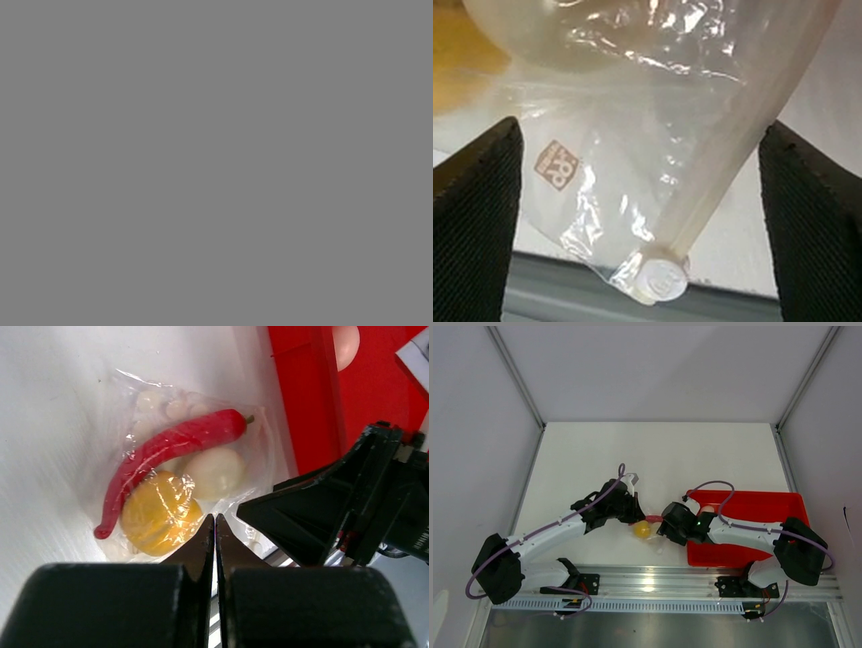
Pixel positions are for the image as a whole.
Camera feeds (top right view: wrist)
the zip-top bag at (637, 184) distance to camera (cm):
21.0
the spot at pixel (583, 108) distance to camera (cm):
19.8
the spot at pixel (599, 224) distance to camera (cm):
22.3
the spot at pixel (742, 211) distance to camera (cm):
21.5
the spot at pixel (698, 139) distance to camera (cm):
19.6
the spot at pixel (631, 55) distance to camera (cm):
17.3
